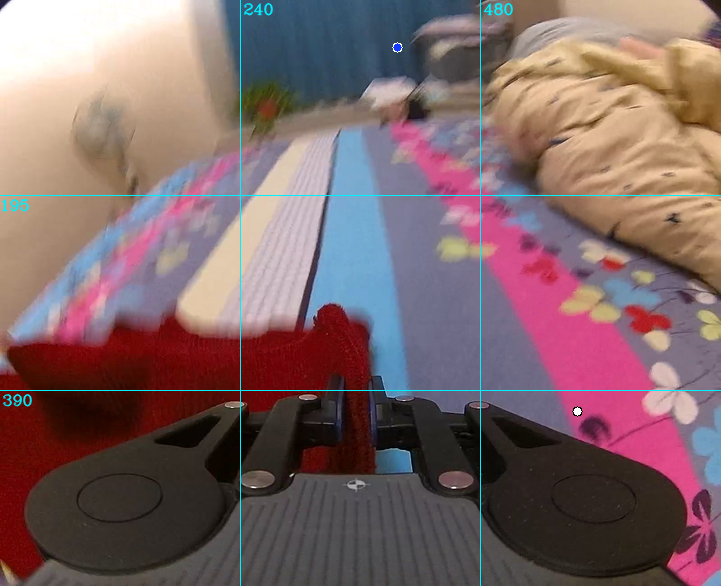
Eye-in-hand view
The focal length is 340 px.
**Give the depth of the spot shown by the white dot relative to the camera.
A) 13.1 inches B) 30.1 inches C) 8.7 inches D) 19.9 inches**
C

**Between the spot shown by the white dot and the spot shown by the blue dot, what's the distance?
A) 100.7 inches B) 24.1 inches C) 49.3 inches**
A

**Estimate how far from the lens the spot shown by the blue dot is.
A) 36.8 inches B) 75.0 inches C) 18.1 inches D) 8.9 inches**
B

